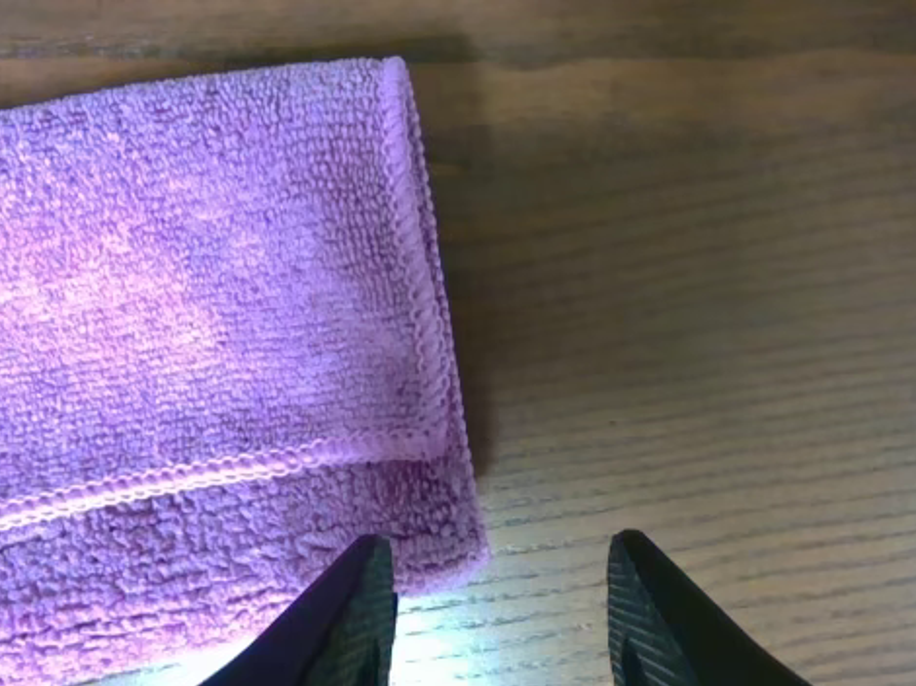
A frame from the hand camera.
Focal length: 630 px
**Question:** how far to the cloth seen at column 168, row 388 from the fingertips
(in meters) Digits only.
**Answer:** 0.066

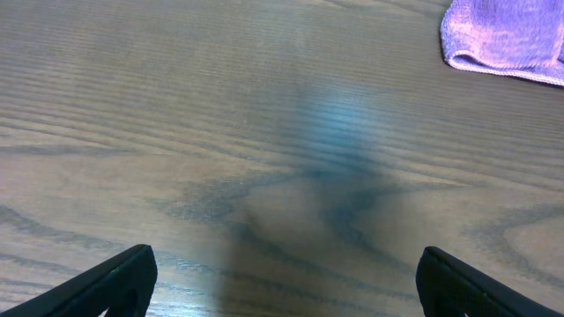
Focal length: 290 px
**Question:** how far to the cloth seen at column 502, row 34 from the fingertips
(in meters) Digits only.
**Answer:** 0.298

